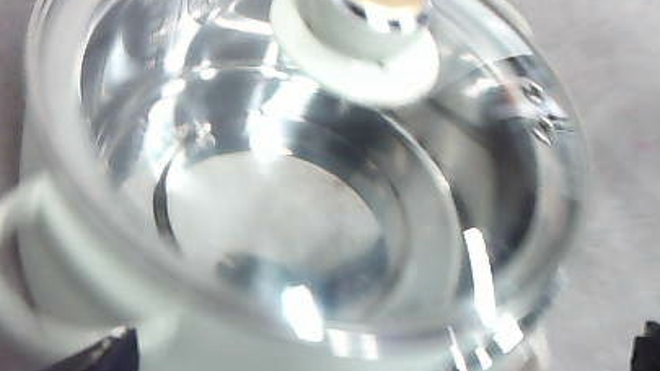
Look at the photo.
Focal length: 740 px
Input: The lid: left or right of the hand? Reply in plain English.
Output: left
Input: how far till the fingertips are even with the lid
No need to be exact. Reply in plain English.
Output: 0.30 m or so.
